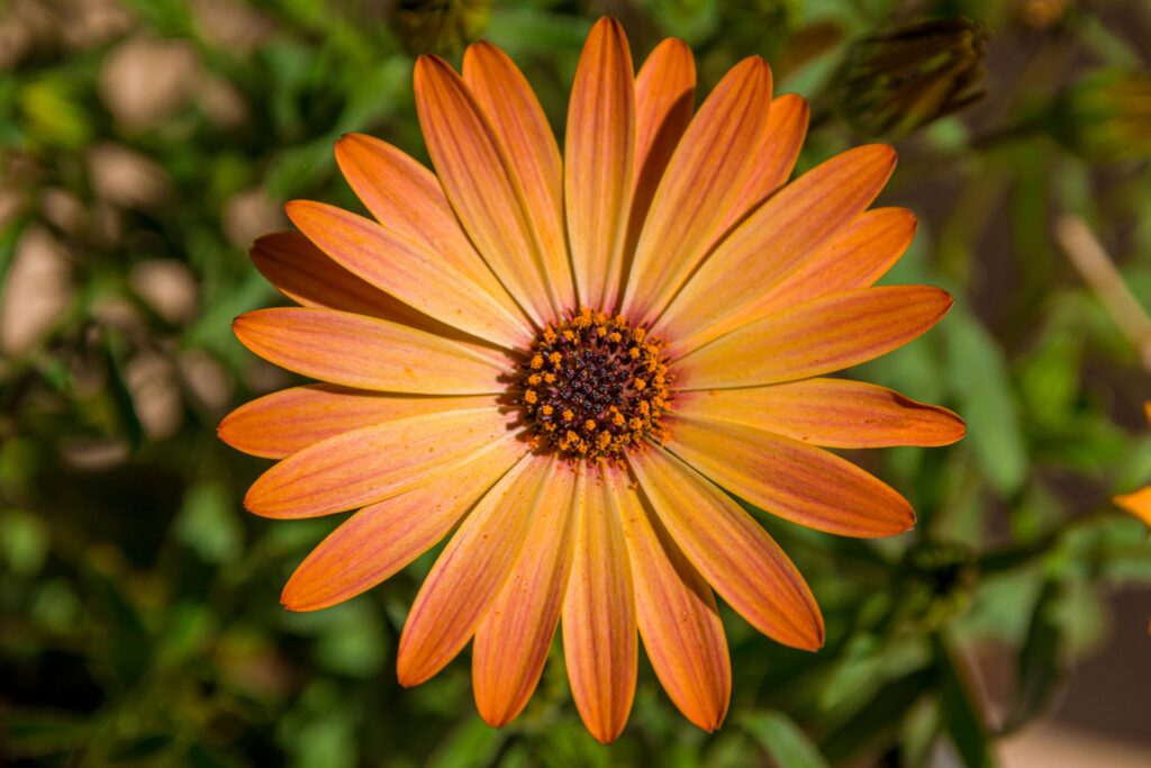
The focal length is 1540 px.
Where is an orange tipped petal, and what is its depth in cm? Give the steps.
Pixel: (601, 162)
Endpoints: (594, 305), (606, 17)
Size in the image = sqrt((606 - 594)**2 + (305 - 17)**2) = 288 px
True size ~ 2.4 cm
Depth = focal length * true size / size in the image = 1540 * 2.4 / 288 = 12.8 cm
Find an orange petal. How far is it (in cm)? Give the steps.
Pixel: (827, 414)
Endpoints: (676, 399), (963, 427)
Size in the image = sqrt((963 - 676)**2 + (427 - 399)**2) = 288 px
True size ~ 2.4 cm
Depth = focal length * true size / size in the image = 1540 * 2.4 / 288 = 12.8 cm
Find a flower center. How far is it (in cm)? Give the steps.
Pixel: (594, 386)
Endpoints: (527, 424), (663, 346)
Size in the image = sqrt((663 - 527)**2 + (424 - 346)**2) = 157 px
True size ~ 1.5 cm
Depth = focal length * true size / size in the image = 1540 * 1.5 / 157 = 14.7 cm
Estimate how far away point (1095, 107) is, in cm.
15.3
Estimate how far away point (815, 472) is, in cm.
12.6
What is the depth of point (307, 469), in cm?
12.3
